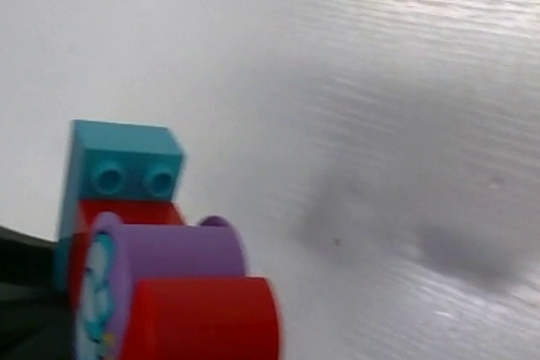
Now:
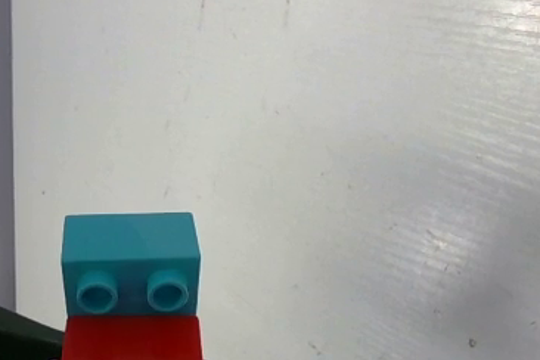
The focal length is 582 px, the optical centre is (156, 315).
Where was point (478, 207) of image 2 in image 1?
[333, 123]
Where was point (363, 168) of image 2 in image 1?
[237, 100]
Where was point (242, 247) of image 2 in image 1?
hidden
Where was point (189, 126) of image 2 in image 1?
[76, 76]
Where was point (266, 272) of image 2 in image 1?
hidden
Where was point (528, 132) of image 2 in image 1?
[367, 53]
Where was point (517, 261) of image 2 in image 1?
[366, 166]
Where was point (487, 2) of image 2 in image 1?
out of view
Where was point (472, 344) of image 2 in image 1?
[336, 242]
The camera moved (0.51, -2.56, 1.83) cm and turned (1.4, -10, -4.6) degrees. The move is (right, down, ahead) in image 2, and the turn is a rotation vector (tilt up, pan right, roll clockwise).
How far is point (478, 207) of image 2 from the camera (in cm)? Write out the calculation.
Match in image 1: (333, 123)
Lens distortion: small
Corrected for the turn = (333, 123) rotated by (-1.4, 10, 4.6) degrees = (465, 145)
Shift in y = 145 - 207 = -62 px
Pixels from centre = 145 - 315 = -170 px
Depth = (focal length * move down - pixels from centre * move ahead) / shift = (582 * (-2.56) - (-170) * 1.83) / (-62) = (-1489.92 - (-311.1)) / (-62) = -1178.82 / (-62) = 19.0 cm
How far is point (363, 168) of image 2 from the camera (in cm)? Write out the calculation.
Match in image 1: (237, 100)
Lens distortion: small
Corrected for the turn = (237, 100) rotated by (-1.4, 10, 4.6) degrees = (360, 119)
Shift in y = 119 - 168 = -49 px
Pixels from centre = 119 - 315 = -196 px
Depth = (focal length * move down - pixels from centre * move ahead) / shift = (582 * (-2.56) - (-196) * 1.83) / (-49) = (-1489.92 - (-358.68)) / (-49) = -1131.24 / (-49) = 23.1 cm
